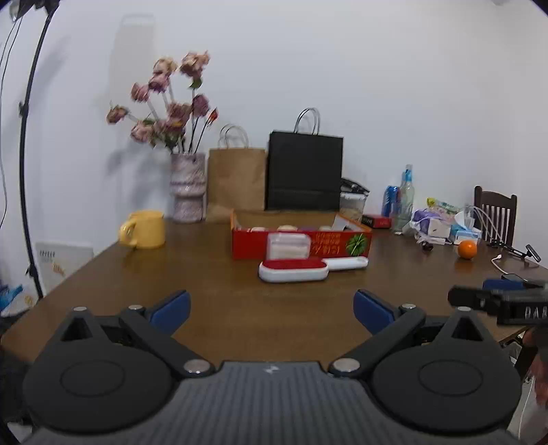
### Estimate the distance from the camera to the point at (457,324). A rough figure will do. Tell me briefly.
71 millimetres or so.

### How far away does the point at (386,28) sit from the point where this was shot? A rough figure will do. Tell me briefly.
813 millimetres, roughly.

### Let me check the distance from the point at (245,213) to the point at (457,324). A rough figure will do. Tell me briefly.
About 704 millimetres, straight-line.

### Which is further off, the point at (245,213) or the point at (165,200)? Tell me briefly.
The point at (165,200) is the more distant one.

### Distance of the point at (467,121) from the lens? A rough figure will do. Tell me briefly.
About 943 millimetres.

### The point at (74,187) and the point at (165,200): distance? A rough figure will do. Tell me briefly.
Around 468 millimetres, point to point.

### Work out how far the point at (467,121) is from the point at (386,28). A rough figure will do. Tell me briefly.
I'd say 618 millimetres.

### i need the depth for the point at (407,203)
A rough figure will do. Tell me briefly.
The camera is 962 millimetres from the point at (407,203).

